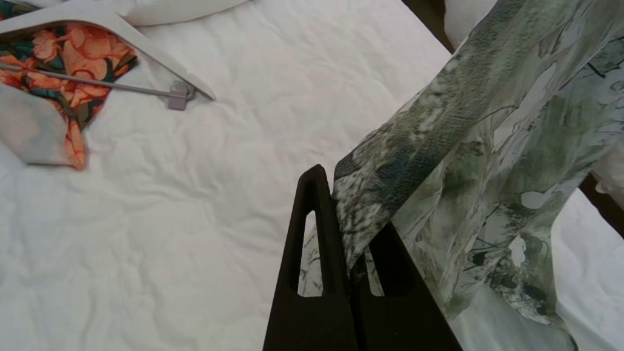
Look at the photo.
Q1. What's the depth of the surface at (299, 65) in this frame? Answer in centimeters. A rough figure will do.
A1. Seen from the camera, the surface at (299, 65) lies at a depth of 74 centimetres.

Q2. Is the surface at (96, 279) more distant from the camera than 100 centimetres? Answer yes or no.
A2. no

Q3. need distance the surface at (390, 54) to the surface at (68, 141)
Answer in centimeters. A rough figure will do.
A3. As the crow flies, the surface at (390, 54) to the surface at (68, 141) is 59 centimetres.

Q4. What's the distance from my viewpoint to the surface at (390, 54)? Answer in centimeters. A rough figure will do.
A4. Measured from the camera, the surface at (390, 54) is 78 centimetres away.

Q5. how far between the surface at (132, 3) and the surface at (42, 304)
Answer in centimeters. A rough figure will do.
A5. Straight-line distance, the surface at (132, 3) to the surface at (42, 304): 50 centimetres.

Q6. How far off is the surface at (42, 304) from whoever took this picture? Answer in centimeters. A rough figure will do.
A6. By my estimate, the surface at (42, 304) is 44 centimetres from the camera.

Q7. Estimate depth: the surface at (68, 141). Answer in centimeters. A rough figure will do.
A7. The distance between the lens and the surface at (68, 141) is 56 centimetres.

